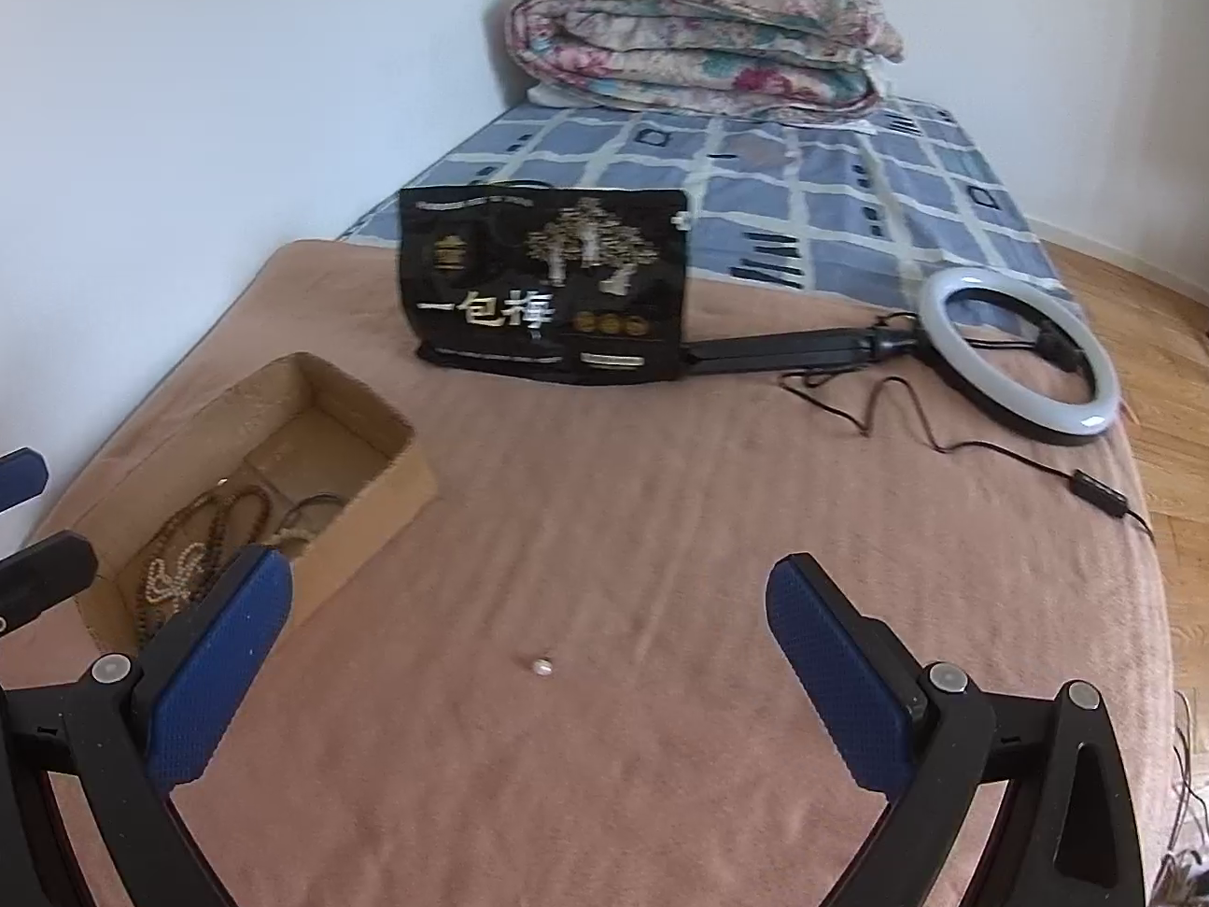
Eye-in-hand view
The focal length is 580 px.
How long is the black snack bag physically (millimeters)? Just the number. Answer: 231
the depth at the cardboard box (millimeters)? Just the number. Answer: 458
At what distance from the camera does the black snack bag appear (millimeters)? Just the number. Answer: 454
